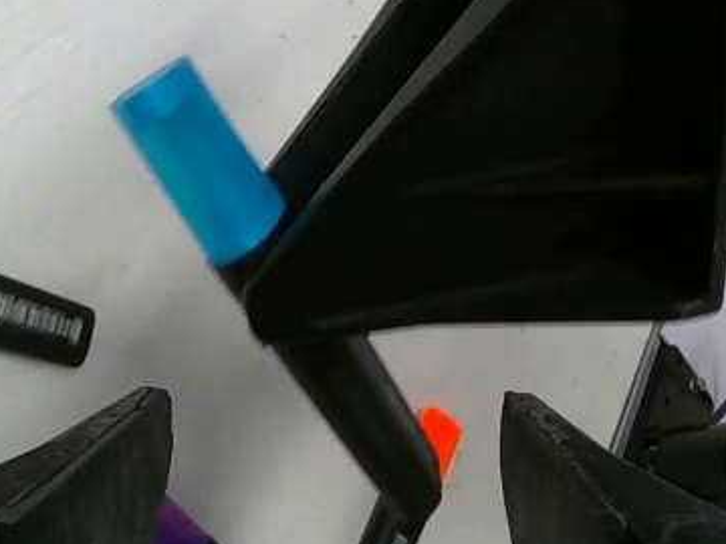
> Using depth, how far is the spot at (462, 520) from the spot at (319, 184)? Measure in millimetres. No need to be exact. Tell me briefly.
303 millimeters or so.
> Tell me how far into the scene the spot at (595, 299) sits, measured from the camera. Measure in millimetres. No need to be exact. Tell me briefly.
I'd say 138 millimeters.
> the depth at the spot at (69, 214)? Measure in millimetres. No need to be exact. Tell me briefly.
Looks like 308 millimeters.
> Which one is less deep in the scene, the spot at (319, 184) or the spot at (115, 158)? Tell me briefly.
It's the spot at (319, 184).
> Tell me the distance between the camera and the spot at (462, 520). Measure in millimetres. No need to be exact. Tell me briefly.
I'd say 406 millimeters.
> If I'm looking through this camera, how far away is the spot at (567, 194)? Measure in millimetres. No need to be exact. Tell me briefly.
136 millimeters or so.
